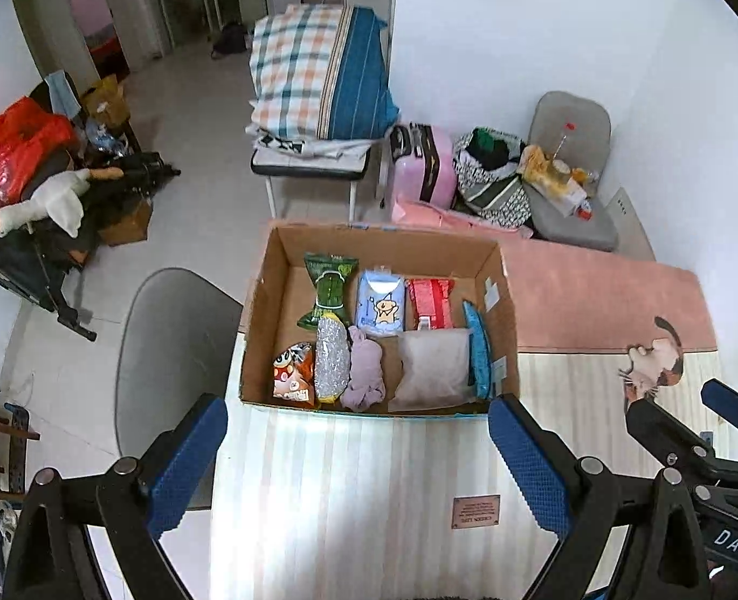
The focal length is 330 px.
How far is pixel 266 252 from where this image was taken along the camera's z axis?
1.427ft

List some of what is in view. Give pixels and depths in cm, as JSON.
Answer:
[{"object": "green packet", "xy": [330, 287], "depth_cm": 47.3}, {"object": "blue tissue pack", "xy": [379, 303], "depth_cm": 49.4}, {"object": "cardboard box", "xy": [267, 322], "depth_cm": 44.9}, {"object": "lilac cloth", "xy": [365, 375], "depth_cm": 43.7}, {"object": "grey pillow", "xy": [432, 367], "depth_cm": 42.1}]

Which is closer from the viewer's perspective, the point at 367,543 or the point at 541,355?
the point at 367,543

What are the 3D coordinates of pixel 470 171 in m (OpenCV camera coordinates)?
(0.365, -0.455, 1.081)

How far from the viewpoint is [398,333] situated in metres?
0.468

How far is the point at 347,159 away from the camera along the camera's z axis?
1088mm

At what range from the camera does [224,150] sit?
176.3cm

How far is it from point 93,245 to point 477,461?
1.959 meters

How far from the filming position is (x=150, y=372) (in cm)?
36.5

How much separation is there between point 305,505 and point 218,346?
0.988 ft

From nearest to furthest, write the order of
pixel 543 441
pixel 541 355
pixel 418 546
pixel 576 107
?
1. pixel 543 441
2. pixel 418 546
3. pixel 541 355
4. pixel 576 107

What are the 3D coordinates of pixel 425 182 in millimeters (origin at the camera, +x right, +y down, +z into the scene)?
(197, -402, 1077)

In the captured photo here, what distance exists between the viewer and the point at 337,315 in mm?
463

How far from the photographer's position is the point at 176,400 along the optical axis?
0.401 meters

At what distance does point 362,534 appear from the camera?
370mm

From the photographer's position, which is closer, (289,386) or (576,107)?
(289,386)

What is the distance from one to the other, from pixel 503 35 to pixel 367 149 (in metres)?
0.669

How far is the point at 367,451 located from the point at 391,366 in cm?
12.9
